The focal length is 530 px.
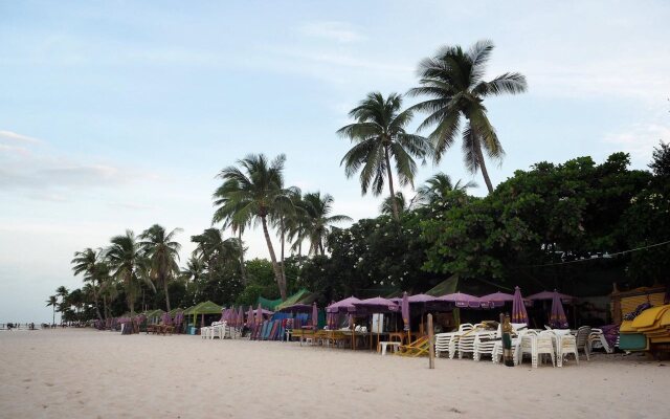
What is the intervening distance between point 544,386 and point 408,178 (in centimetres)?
2033

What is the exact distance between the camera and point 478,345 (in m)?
14.6

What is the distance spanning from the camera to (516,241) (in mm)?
17688

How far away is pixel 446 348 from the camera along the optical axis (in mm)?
15961

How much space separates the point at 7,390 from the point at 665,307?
13.0 m

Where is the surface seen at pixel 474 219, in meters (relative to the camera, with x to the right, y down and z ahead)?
(4.88, 0.35, 18.59)

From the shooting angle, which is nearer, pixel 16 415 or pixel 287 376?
pixel 16 415

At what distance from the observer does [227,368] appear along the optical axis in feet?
38.2

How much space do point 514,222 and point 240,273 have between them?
3881cm

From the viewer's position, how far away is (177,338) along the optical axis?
29.5 metres

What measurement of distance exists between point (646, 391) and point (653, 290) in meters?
8.97

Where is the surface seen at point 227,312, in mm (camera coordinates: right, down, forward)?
(-6530, 6275, 32375)

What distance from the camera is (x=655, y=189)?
15953mm

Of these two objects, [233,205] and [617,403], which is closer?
[617,403]

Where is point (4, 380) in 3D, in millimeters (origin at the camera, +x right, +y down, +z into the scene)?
(-5413, 2805, 8719)

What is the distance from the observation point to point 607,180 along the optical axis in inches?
714

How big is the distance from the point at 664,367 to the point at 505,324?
3.48 m

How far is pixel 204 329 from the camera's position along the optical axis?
31094 millimetres

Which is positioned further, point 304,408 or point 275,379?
point 275,379

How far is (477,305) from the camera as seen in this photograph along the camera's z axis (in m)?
17.8

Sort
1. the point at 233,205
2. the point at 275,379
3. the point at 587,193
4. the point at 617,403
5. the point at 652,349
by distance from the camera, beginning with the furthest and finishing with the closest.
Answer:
the point at 233,205
the point at 587,193
the point at 652,349
the point at 275,379
the point at 617,403

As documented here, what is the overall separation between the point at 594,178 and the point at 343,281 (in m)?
13.8

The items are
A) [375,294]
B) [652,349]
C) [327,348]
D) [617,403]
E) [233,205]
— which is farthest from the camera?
[233,205]
